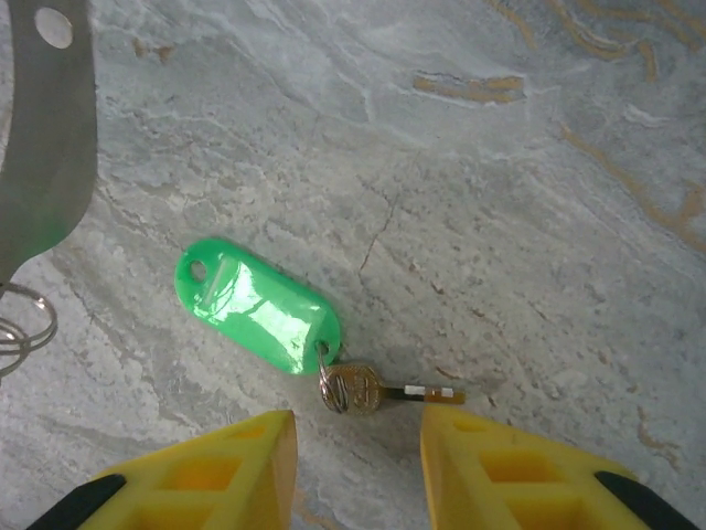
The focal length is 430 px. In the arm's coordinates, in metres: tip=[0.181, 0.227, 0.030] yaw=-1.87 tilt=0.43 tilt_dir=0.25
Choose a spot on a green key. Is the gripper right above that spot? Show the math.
Green key: at (228, 287)
Where the gripper would land: (371, 404)
Offset right in the picture ~ -0.037 m
Offset up in the picture ~ 0.029 m
Picture right, in the arm's axes = (cos(yaw), sin(yaw)) = (cos(-1.87), sin(-1.87)) = (-0.295, -0.956)
Picture up, in the arm's axes = (-sin(yaw), cos(yaw)) = (0.956, -0.295)
Move = offset right * picture right + offset up * picture up = -0.037 * (-0.295, -0.956) + 0.029 * (0.956, -0.295) = (0.039, 0.027) m
New position = tip + move = (0.181, 0.227) + (0.039, 0.027) = (0.220, 0.254) m
Distance to move = sqrt(0.039**2 + 0.027**2) = 0.047 m
Lined up (within 0.02 m)? 0.047 >= 0.02, so no
